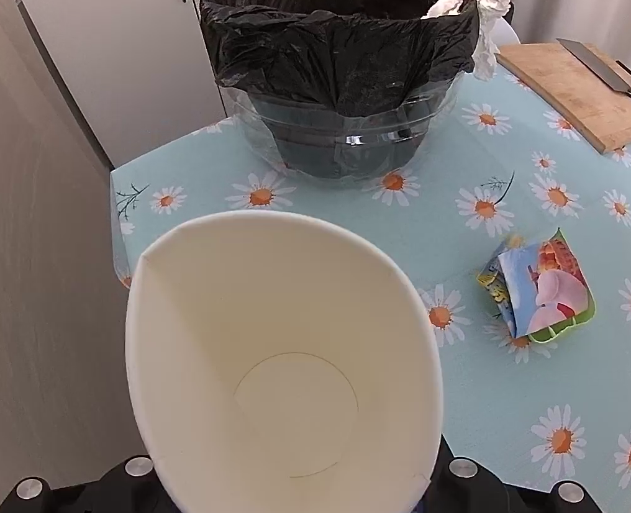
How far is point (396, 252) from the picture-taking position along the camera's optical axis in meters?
0.337

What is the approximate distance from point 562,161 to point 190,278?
0.476 meters

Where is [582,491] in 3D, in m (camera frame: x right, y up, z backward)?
(0.061, -0.050, -0.058)

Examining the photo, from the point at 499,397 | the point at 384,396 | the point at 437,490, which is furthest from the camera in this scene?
the point at 499,397

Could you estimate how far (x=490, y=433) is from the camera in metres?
0.251

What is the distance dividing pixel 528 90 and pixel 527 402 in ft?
1.496

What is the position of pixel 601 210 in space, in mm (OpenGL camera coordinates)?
(338, 64, -359)

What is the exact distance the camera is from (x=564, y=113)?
44.1cm

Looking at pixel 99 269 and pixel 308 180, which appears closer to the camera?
pixel 308 180

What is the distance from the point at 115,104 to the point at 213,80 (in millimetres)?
372

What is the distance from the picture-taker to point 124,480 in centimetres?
6.5

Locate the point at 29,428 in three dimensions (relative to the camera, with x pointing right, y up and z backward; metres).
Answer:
(-0.329, -0.189, -0.315)

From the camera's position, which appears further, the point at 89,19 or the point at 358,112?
the point at 89,19

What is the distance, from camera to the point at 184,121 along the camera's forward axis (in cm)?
138.9

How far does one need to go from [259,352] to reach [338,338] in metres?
0.026

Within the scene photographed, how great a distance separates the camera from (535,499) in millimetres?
65

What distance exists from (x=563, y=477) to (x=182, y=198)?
44.6cm

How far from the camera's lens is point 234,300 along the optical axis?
3.94 inches

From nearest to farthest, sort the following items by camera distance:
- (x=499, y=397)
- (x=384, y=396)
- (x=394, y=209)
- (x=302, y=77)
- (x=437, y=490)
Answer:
1. (x=437, y=490)
2. (x=384, y=396)
3. (x=302, y=77)
4. (x=499, y=397)
5. (x=394, y=209)

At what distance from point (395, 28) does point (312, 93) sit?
0.074 m

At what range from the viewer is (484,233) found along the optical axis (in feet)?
1.129

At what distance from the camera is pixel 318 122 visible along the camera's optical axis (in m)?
0.286
